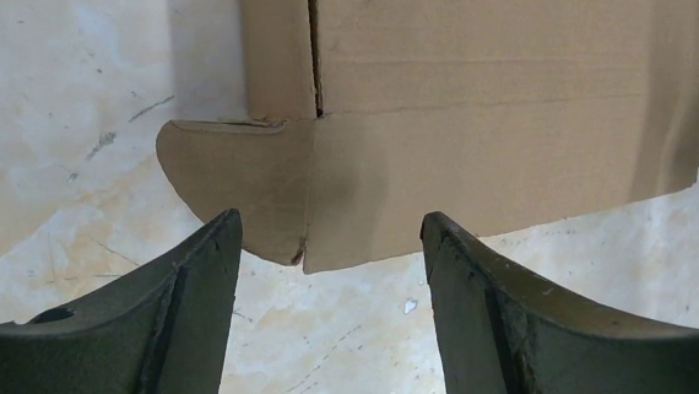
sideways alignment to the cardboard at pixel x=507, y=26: Right: 6 cm
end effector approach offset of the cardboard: 8 cm
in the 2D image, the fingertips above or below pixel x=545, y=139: Below
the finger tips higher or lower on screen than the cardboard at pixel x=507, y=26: Lower
